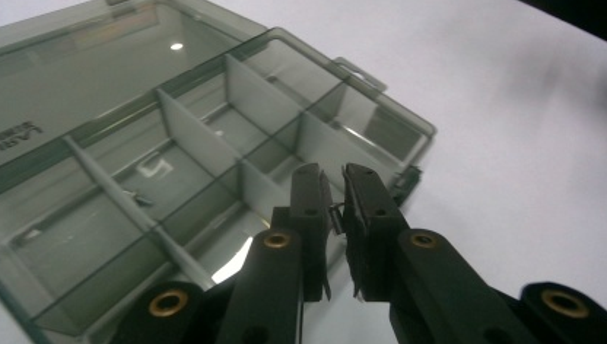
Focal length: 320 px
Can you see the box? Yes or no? yes
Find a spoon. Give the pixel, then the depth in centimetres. not in view
